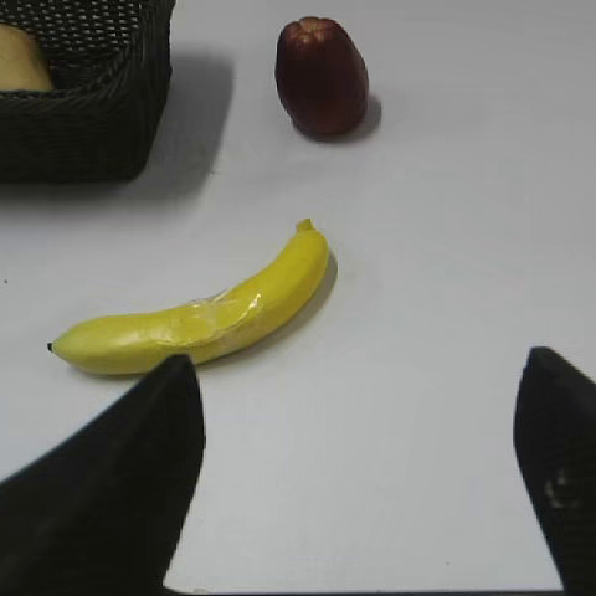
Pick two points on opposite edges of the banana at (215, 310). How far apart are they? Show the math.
True span ~ 16.1 cm
Opposite edges: (85, 370), (327, 259)
Span in pixels = sqrt((327 - 85)**2 + (370 - 259)**2) = 266 px
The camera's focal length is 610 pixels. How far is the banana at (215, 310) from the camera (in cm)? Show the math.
Distance from the camera = focal length * true span / span in pixels = 610 * 16.1 / 266 = 36.9 cm
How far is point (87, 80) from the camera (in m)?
0.54
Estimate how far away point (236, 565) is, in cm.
31.3
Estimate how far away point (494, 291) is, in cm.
39.9
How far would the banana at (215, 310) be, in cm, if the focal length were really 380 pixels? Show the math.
Distance from the camera = focal length * true span / span in pixels = 380 * 16.1 / 266 = 23.0 cm
